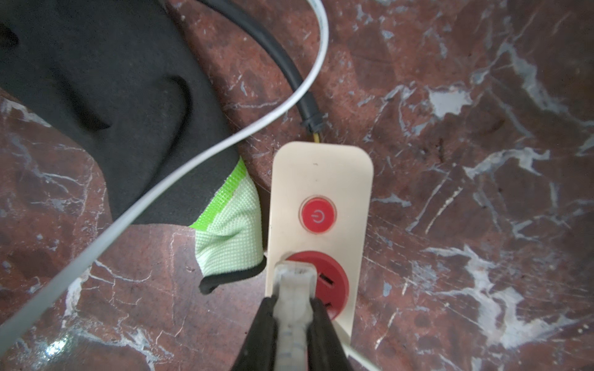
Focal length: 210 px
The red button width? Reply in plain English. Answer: It measures about 16 millimeters.
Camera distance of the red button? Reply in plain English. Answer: Somewhere near 96 millimeters.
